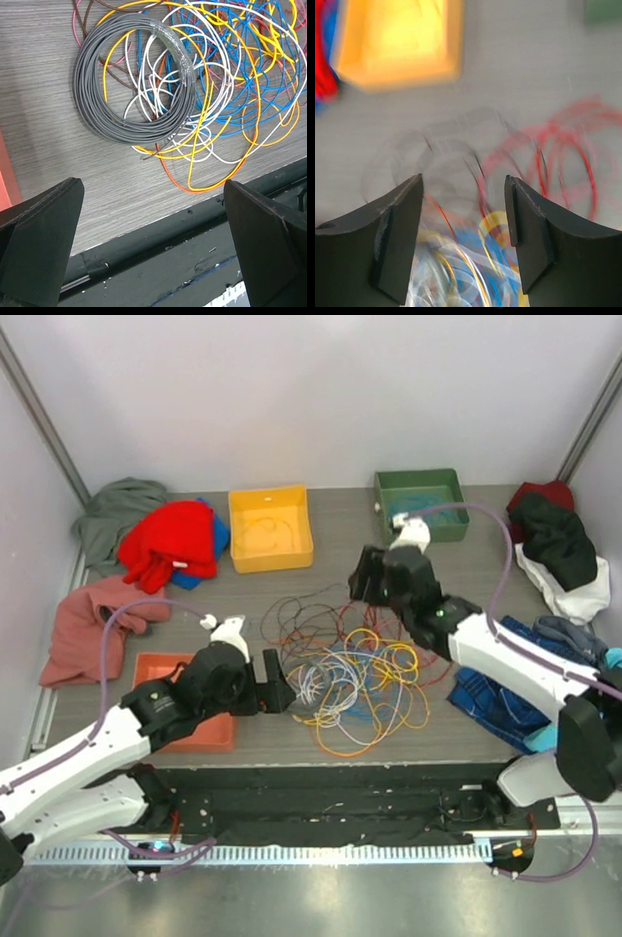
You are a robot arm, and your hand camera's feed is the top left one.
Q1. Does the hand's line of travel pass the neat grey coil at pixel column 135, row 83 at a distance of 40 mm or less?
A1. yes

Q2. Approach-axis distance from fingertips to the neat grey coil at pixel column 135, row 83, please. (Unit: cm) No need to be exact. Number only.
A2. 13

